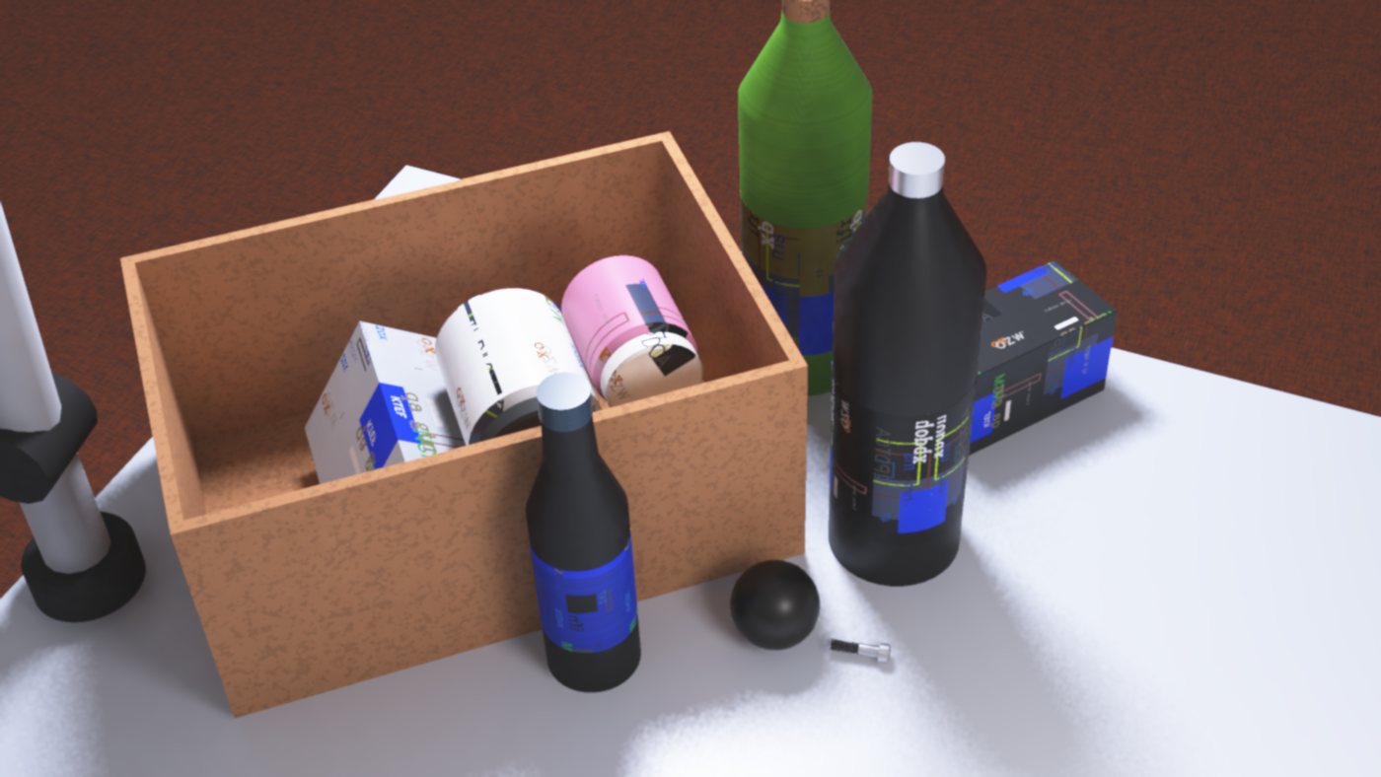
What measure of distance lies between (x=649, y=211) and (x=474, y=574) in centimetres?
32.3

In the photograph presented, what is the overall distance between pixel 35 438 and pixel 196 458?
20.9 centimetres

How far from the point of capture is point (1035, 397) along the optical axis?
4.119ft

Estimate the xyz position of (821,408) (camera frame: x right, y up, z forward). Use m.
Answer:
(0.094, -0.015, 1.295)

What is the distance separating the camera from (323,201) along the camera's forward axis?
8.628ft

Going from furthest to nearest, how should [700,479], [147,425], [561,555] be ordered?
1. [147,425]
2. [700,479]
3. [561,555]

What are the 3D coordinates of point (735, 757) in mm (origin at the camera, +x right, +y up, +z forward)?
(27, -222, 1079)

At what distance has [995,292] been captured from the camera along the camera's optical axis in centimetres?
126.4

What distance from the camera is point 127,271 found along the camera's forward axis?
1167 millimetres

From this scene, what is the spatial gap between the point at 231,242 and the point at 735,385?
36.4 cm

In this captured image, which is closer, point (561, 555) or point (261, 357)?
point (561, 555)

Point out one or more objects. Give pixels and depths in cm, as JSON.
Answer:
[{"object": "box", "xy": [1038, 351], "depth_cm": 122.3}, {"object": "jar", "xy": [629, 331], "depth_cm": 110.5}]

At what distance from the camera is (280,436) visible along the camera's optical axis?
129.0cm

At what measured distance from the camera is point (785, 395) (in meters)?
1.090

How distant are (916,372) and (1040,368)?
225mm

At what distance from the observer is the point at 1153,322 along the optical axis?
2.372 meters

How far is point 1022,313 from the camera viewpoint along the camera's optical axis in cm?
124.7

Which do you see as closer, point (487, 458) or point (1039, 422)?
point (487, 458)
